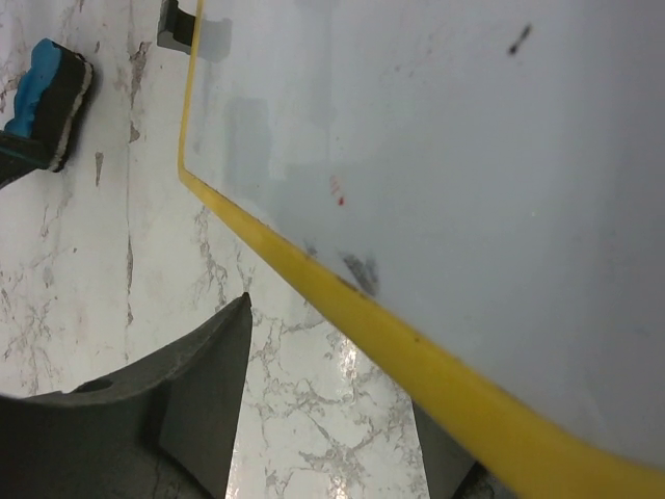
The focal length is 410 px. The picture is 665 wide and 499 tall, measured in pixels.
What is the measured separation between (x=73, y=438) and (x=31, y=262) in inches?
11.78

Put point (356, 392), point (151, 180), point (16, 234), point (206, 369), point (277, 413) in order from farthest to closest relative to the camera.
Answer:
point (16, 234), point (151, 180), point (277, 413), point (356, 392), point (206, 369)

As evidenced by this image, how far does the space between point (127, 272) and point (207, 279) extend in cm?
6.3

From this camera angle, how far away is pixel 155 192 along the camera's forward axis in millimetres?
229

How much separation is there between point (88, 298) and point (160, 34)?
17.6 cm

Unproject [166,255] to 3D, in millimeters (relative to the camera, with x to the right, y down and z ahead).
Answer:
(-93, 3, 230)

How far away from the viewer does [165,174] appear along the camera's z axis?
22.5 cm

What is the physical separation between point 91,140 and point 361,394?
0.719ft

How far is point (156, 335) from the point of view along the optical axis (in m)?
0.239

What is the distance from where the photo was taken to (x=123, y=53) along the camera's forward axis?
23.1 centimetres

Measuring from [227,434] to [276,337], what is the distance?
0.089 m

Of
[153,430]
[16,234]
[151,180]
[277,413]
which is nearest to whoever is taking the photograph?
[153,430]

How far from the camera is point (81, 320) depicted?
268mm

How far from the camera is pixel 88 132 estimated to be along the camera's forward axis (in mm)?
250

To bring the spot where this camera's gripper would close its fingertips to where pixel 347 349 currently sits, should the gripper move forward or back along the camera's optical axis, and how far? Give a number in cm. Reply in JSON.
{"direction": "forward", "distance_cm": 3.6}

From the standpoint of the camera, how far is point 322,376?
0.192 m

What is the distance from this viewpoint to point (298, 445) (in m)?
0.202

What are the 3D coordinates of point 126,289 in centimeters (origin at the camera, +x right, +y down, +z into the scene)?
(-12.5, 2.4, 24.7)

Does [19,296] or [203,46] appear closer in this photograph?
[203,46]

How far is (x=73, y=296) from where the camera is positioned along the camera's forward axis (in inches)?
10.63

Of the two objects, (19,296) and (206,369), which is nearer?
(206,369)

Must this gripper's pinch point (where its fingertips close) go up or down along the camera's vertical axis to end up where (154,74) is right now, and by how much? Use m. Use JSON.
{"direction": "up", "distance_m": 0.118}

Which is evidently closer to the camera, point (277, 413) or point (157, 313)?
point (277, 413)

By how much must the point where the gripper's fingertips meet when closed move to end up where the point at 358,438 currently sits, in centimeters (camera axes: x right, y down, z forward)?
(1.5, 6.6, 3.8)

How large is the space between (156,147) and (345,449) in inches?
7.39

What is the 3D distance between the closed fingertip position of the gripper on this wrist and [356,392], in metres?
0.059

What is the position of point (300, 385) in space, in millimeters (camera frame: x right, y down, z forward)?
(-14, 66, 198)
